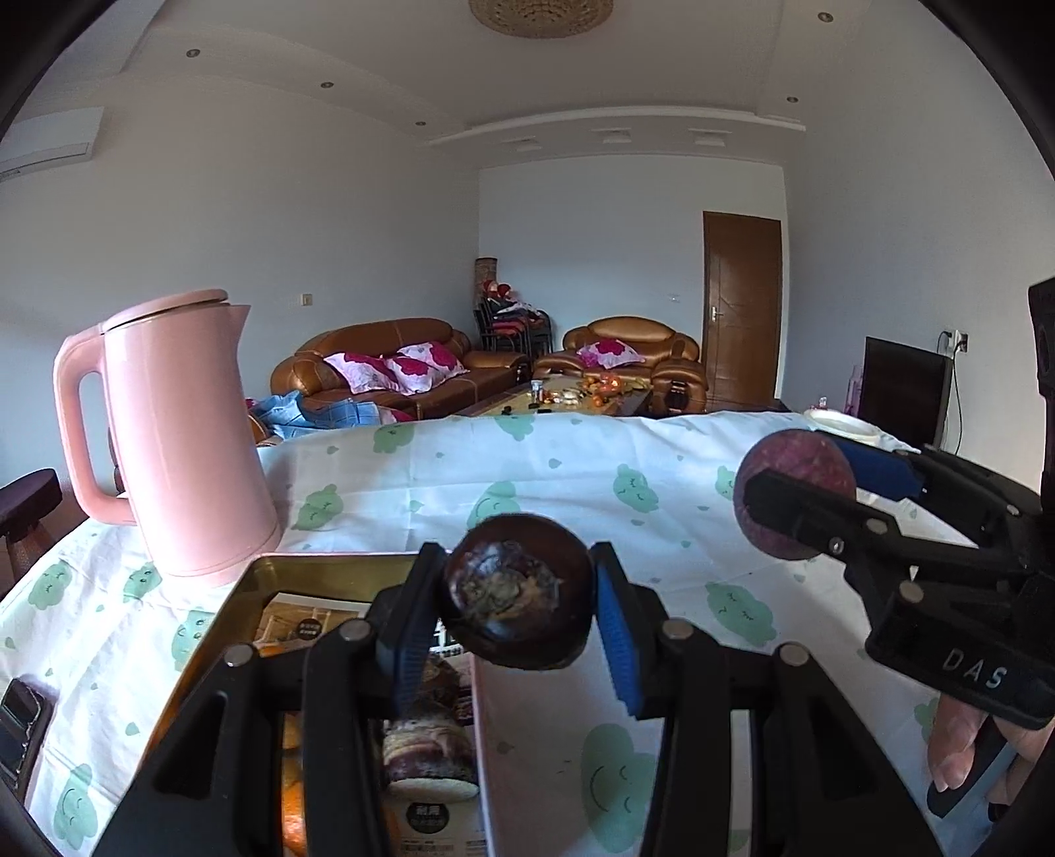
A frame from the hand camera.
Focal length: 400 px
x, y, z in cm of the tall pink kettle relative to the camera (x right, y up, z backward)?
[-24.6, -3.2, -23.6]

